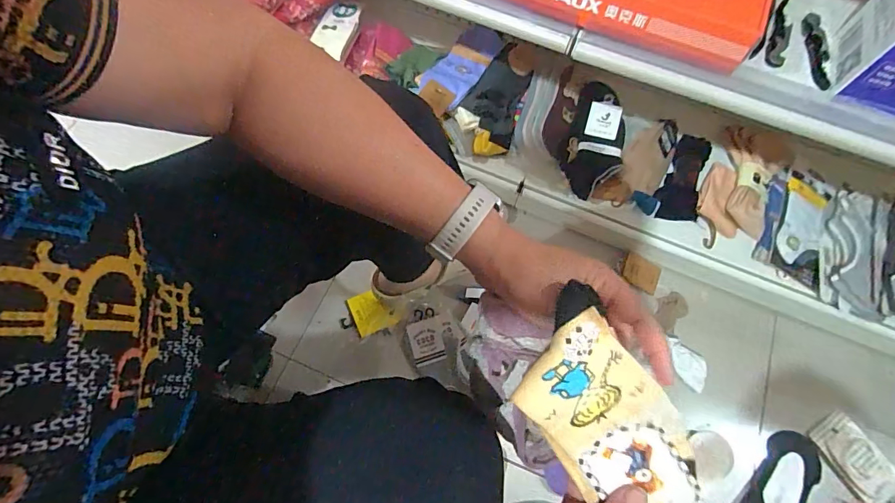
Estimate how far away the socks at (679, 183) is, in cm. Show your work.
Endpoints: (690, 135), (672, 220)
Actual size ≈ 15.8 cm
Size in pixels = sqrt((690 - 672)^2 + (220 - 135)^2) = 87 px
Focal length ≈ 440 px
Depth = focal length * actual size / size in pixels = 440 * 15.8 / 87 = 79.9 cm
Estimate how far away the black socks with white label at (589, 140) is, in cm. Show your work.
Endpoints: (606, 84), (583, 200)
Actual size ≈ 21.8 cm
Size in pixels = sqrt((606 - 583)^2 + (200 - 84)^2) = 118 px
Depth = focal length * actual size / size in pixels = 440 * 21.8 / 118 = 81.3 cm
